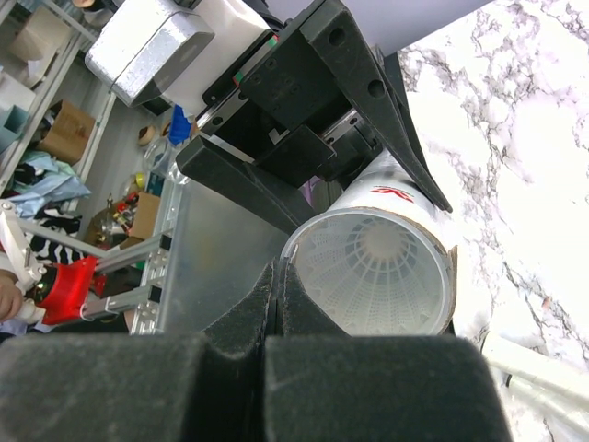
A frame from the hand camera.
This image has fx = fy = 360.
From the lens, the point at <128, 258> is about 82 cm away.
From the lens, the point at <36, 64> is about 196 cm away.
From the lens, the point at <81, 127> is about 203 cm away.
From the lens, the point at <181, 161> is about 19 cm away.
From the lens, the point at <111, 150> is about 240 cm away.
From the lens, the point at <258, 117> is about 21 cm away.
